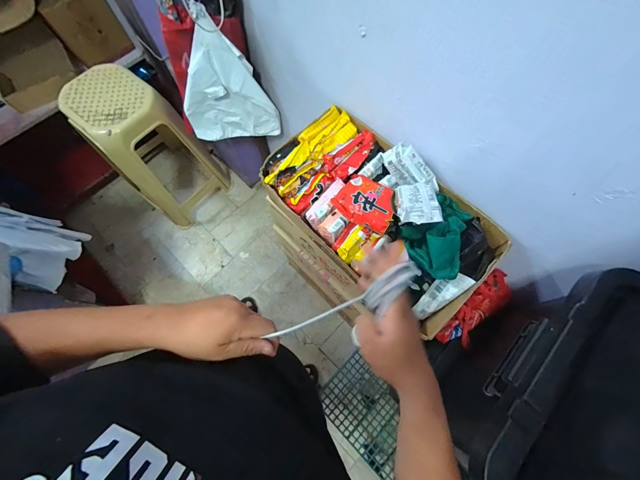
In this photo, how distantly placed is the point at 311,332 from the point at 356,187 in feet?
2.61

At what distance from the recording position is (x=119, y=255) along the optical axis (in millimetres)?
1334

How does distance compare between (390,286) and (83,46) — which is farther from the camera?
(83,46)

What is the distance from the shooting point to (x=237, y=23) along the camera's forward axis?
722mm

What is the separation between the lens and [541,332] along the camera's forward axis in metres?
0.43

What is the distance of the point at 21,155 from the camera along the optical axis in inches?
40.64

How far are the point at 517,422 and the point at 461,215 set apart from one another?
1.231ft

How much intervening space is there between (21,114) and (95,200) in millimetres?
502

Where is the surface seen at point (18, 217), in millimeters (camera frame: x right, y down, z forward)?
(-815, -62, 734)

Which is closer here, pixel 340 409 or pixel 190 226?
pixel 340 409

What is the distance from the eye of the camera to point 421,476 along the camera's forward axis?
26.8 cm

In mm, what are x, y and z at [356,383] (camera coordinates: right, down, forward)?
(132, 515, 975)

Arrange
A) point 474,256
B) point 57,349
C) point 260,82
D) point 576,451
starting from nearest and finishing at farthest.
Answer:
point 57,349
point 576,451
point 474,256
point 260,82

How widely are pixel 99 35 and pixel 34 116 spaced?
1.277 ft

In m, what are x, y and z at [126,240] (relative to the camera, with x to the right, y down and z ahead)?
(-0.968, 0.005, 1.358)

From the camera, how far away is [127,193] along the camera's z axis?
1.50 m

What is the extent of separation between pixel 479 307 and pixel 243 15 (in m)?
0.99

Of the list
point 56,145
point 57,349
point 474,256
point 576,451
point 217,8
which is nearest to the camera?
point 57,349

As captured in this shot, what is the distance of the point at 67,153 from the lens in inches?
45.39

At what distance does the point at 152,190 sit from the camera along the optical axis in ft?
3.70

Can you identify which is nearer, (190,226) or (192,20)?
(192,20)

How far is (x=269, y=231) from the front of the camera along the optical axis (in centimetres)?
135.4

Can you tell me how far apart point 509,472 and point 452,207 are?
1.502ft
